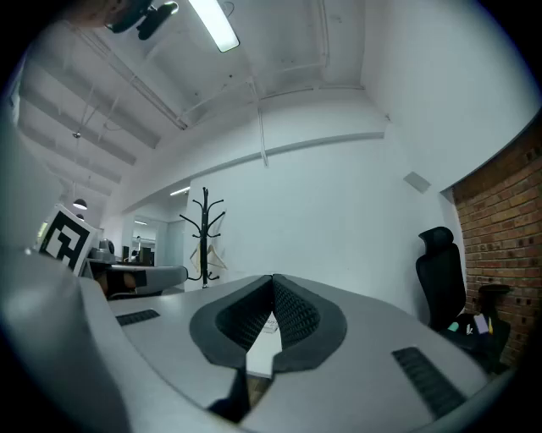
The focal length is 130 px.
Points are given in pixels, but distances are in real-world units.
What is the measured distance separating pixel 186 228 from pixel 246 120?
156.2 centimetres

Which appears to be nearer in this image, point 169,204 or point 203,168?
point 203,168

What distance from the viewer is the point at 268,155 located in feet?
4.127

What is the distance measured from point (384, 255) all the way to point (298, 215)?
74.0 centimetres

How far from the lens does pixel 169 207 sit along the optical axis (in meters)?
2.145

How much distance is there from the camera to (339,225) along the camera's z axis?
0.902 meters

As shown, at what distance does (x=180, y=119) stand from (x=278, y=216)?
2.526 meters

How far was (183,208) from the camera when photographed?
194.7 centimetres

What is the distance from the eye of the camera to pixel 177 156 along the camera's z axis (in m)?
1.776

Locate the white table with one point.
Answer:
(264,348)

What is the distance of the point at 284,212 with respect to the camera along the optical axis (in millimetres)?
1054

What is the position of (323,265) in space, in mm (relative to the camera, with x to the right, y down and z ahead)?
(379, 383, 859)

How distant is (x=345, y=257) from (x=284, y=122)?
1.467 meters

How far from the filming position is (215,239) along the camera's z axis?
3.868 ft

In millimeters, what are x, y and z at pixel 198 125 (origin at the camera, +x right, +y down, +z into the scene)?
(-1314, -1580, 1853)

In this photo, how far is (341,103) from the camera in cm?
113.2

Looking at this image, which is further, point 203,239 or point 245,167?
point 245,167

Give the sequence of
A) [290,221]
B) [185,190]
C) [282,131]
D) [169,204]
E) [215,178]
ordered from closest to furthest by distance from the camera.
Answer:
1. [290,221]
2. [282,131]
3. [215,178]
4. [185,190]
5. [169,204]
